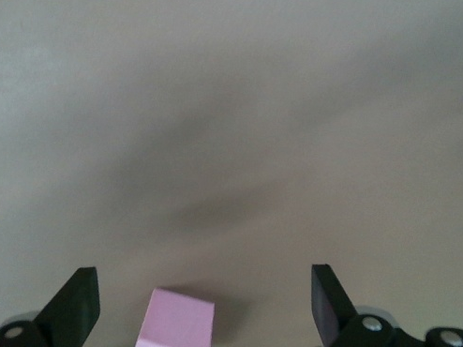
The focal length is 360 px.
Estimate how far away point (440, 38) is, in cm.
25.9
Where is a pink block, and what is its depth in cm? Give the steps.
Location: (176, 328)
Opposite edges: (143, 324), (210, 342)
Apparent size = √((210 - 143)² + (342 - 324)²) = 69 px
Real size ≈ 6.2 cm
Distance from the camera = focal length · real size / apparent size = 360 · 6.2 / 69 = 32.3 cm
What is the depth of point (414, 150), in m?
0.292
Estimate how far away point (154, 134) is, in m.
0.292
